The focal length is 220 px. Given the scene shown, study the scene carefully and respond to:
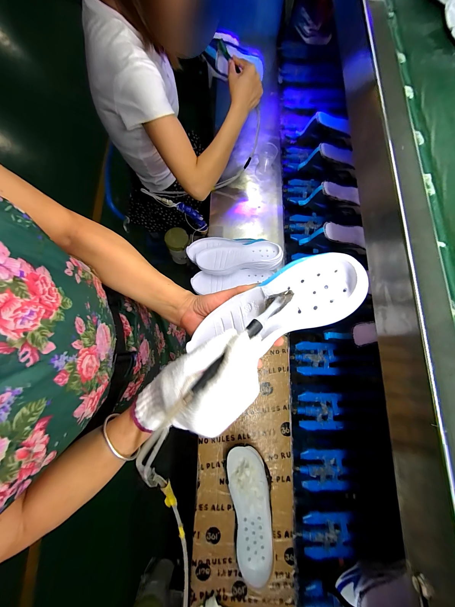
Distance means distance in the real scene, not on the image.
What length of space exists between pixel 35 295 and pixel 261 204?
664 millimetres

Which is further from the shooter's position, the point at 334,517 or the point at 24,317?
the point at 334,517

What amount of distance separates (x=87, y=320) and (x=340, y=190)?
0.748 m

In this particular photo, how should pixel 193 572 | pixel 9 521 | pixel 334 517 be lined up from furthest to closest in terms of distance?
pixel 334 517
pixel 193 572
pixel 9 521

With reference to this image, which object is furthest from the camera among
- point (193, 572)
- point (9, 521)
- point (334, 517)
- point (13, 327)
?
point (334, 517)

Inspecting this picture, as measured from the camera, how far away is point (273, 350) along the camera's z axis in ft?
1.998

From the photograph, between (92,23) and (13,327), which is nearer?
(13,327)

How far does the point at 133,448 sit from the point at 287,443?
1.403ft

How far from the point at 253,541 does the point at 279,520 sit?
0.074m

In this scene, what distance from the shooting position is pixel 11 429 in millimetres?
165

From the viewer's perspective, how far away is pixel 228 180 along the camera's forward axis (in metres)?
0.699

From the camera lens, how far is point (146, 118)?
0.502 meters

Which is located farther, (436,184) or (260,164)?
(260,164)

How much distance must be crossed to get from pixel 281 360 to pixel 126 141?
0.742 meters

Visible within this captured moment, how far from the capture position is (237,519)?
0.502 metres

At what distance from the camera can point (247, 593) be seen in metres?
0.472

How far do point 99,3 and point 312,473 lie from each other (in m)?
1.117

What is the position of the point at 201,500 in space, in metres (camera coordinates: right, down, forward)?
(-0.061, 0.469, 0.534)

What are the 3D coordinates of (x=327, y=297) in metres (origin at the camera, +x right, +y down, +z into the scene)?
(0.111, -0.007, 0.249)

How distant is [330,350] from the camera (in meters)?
0.639

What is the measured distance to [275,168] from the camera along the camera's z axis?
2.408 ft

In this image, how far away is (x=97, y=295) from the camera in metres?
0.274

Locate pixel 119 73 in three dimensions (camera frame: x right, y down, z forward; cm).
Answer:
(-21.9, -46.9, 45.6)
